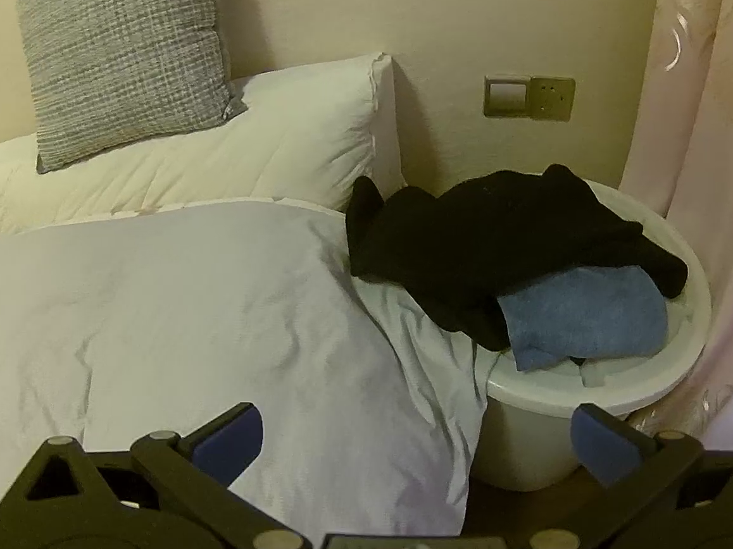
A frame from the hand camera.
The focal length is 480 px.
How far is the wall socket plate at [536, 96] from where the picture was taken?
A. 78.7 centimetres
B. 171.0 centimetres
C. 806.5 centimetres
D. 371.3 centimetres
A. 78.7 centimetres
How far is the pale duvet at [142, 333] from where the picture was taken?
A. 50.7 centimetres
B. 98.3 centimetres
C. 190.6 centimetres
A. 50.7 centimetres
How far is the grey cushion at [123, 30] from where the picture was taken?
A. 49.9 centimetres
B. 218.7 centimetres
C. 457.7 centimetres
D. 104.5 centimetres
A. 49.9 centimetres
How far is the white pillow at [237, 150] from where the picture was taken?
A. 94.3 centimetres
B. 27.4 centimetres
C. 41.3 centimetres
D. 62.4 centimetres
D. 62.4 centimetres
How far is the white round basket at [629, 396] from where the picture was taken?
A. 25.7 centimetres
B. 17.8 centimetres
C. 54.0 centimetres
D. 37.3 centimetres
C. 54.0 centimetres
How far is the black garment at [490, 245] from where the picture was taken?
A. 253.1 centimetres
B. 57.5 centimetres
C. 530.9 centimetres
D. 120.7 centimetres
B. 57.5 centimetres
Tell me if the blue folded cloth at [585, 320] is wider than 20 centimetres.
A. Yes
B. No
B. No
Let me know the depth of the blue folded cloth at [585, 320].
A. 53.8 centimetres
B. 38.0 centimetres
A. 53.8 centimetres
